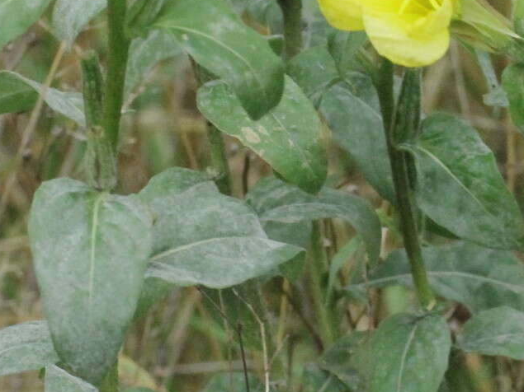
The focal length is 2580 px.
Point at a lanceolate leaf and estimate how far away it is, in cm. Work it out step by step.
Location: (88, 269)
Opposite edges: (85, 185), (93, 382)
Size in pixels = √((93 - 85)² + (382 - 185)²) = 197 px
Real size ≈ 4.8 cm
Distance = focal length × real size / size in pixels = 2580 × 4.8 / 197 = 62.9 cm
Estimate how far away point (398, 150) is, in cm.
75.5
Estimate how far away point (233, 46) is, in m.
0.64
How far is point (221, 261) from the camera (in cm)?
68.0
